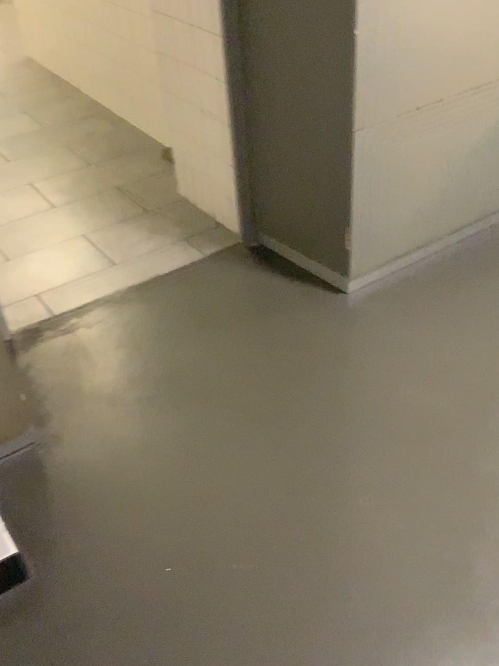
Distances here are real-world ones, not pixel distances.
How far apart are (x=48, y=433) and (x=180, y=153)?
143 centimetres

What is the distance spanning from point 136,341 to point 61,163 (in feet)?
5.02

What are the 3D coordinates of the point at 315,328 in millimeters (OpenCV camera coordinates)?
(211, -15, 2251)

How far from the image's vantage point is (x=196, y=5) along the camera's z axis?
2319mm

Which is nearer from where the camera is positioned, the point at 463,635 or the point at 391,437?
the point at 463,635

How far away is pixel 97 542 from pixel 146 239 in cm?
139

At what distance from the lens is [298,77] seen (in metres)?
2.08

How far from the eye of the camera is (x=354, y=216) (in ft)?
7.21

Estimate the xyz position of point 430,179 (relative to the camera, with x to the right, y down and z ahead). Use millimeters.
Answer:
(609, -515, 2339)

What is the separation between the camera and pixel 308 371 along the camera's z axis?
6.84ft

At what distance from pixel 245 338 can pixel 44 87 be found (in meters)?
2.89

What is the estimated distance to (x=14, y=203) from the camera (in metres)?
3.09

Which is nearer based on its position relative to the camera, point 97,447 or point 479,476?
point 479,476

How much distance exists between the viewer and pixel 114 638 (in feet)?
4.82

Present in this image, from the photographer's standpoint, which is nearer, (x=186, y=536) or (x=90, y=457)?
(x=186, y=536)

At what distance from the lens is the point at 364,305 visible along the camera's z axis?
2330mm

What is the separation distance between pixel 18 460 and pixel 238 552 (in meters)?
0.66

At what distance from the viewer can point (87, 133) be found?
12.1 ft

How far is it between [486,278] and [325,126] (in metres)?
0.80

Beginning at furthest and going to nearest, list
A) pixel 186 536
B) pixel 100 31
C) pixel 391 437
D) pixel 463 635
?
pixel 100 31, pixel 391 437, pixel 186 536, pixel 463 635

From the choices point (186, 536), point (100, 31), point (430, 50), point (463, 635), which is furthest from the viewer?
point (100, 31)

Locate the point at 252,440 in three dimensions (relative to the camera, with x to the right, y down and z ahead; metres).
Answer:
(0.01, 0.29, 1.88)

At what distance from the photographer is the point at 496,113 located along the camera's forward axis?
2.36 m
